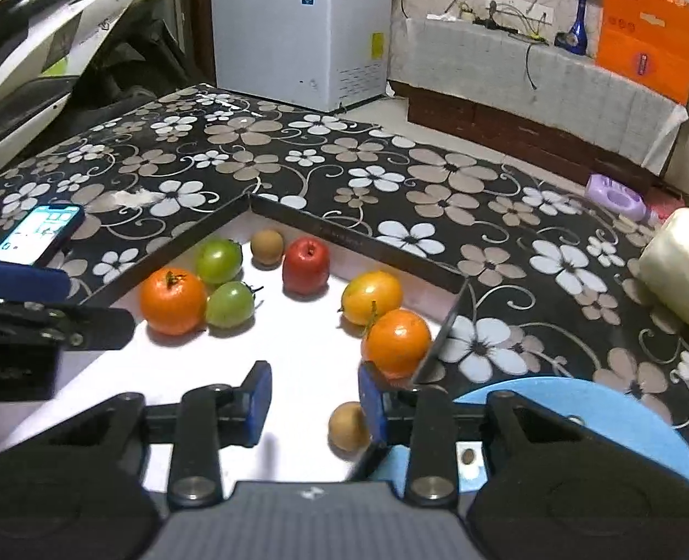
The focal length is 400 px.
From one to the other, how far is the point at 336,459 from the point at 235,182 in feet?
0.981

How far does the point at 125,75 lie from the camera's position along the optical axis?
3.546ft

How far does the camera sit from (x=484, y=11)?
162.5cm

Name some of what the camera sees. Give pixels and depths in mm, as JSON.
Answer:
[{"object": "blue plate", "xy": [626, 410], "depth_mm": 176}]

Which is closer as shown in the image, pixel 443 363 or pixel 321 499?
pixel 321 499

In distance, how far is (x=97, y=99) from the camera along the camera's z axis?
96.9cm

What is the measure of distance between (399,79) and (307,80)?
0.591 m

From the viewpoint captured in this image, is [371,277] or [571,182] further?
[571,182]

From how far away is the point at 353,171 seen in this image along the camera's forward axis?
0.422 metres

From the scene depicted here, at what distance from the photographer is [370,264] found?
0.270 meters

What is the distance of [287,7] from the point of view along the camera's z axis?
1.548m

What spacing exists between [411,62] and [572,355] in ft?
5.695

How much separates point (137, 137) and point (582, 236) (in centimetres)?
56.6

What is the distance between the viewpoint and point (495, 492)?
0.180 feet

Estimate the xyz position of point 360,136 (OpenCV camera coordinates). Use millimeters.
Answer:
(22, -181, 495)

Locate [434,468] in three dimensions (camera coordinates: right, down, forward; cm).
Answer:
(1.6, 3.3, 6.5)

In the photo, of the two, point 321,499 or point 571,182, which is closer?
point 321,499

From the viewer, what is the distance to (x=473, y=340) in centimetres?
25.3
